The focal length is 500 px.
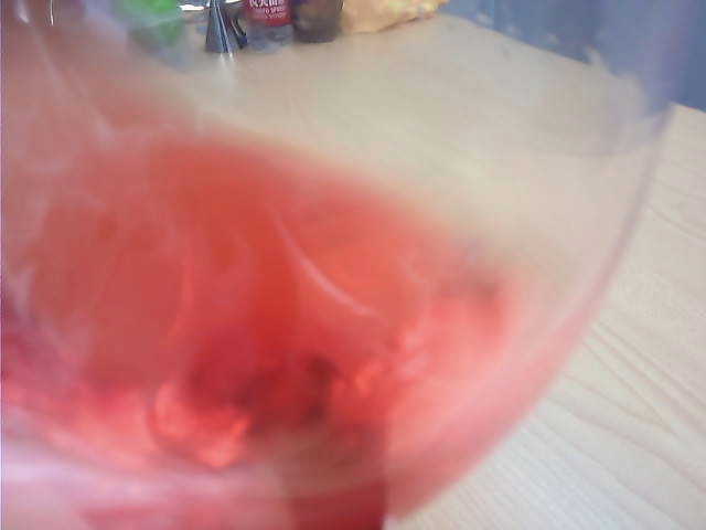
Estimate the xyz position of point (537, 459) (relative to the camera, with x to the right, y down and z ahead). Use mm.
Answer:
(75, 83, 213)

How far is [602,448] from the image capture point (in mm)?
215

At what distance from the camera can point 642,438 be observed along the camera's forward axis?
21.8 centimetres

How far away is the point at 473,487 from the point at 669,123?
1.488 feet

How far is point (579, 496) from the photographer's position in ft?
0.65

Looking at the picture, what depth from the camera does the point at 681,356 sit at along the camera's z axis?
10.00 inches

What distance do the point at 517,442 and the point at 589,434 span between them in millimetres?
32

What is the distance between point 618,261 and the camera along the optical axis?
321 millimetres

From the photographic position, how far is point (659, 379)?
24.3cm

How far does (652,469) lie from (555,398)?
47mm

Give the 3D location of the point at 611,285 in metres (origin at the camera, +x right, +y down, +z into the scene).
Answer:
(0.151, 0.013, 0.302)

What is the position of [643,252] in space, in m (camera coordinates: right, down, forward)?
(0.184, -0.007, 0.327)

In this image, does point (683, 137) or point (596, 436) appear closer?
point (596, 436)

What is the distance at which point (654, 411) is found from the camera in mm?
229

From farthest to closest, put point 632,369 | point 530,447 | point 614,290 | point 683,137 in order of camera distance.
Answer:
point 683,137 → point 614,290 → point 632,369 → point 530,447

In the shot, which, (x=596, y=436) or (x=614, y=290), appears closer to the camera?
(x=596, y=436)

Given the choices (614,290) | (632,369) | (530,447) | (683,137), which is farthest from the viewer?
(683,137)

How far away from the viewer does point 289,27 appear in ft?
2.78

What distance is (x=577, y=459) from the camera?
0.21 meters

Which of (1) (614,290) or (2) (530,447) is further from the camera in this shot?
(1) (614,290)

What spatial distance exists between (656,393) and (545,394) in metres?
0.05

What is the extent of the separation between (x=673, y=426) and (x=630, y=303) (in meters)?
0.09

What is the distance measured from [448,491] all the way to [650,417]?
10.0cm
